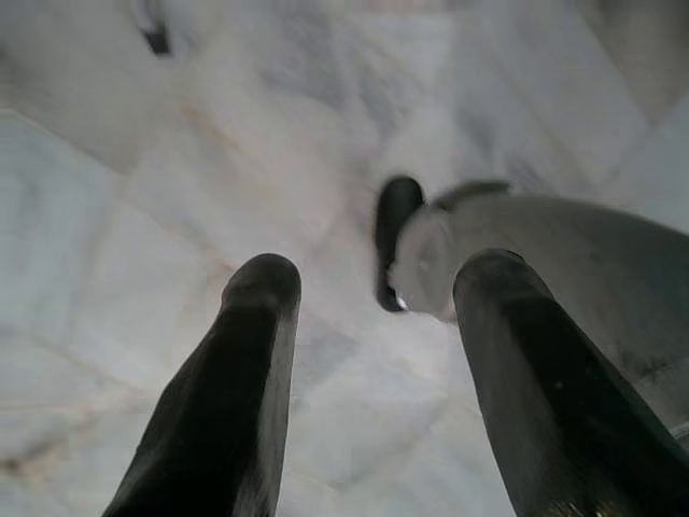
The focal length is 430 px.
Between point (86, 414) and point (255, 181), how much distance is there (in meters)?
0.43

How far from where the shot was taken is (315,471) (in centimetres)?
66.3

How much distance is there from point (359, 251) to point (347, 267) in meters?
0.03

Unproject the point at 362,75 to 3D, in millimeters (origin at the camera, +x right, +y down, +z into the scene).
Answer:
(22, -230, 536)

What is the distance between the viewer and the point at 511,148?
0.57m

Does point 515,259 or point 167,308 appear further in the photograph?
point 167,308

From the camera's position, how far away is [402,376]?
0.64 m

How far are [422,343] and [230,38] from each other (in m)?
0.47

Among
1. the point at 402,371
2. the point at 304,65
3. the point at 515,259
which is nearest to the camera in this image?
the point at 515,259

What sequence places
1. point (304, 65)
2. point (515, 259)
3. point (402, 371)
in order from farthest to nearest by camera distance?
point (402, 371) → point (304, 65) → point (515, 259)

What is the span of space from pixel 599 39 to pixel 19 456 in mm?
997

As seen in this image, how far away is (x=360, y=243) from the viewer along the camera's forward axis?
591 mm

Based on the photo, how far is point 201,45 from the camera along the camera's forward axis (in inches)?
20.38

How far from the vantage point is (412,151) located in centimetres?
56.3

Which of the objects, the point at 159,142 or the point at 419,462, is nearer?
the point at 159,142

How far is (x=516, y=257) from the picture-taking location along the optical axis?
95mm

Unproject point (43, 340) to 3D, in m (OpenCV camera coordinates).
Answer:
(-0.438, 0.116, 0.624)

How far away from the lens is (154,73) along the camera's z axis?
52.4 cm

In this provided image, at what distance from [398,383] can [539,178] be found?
352 mm

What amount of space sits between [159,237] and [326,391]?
1.063 feet

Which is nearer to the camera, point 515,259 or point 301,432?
point 515,259

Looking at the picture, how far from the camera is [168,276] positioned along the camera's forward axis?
599 mm

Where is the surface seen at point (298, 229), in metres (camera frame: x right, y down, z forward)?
(-0.062, -0.042, 0.585)
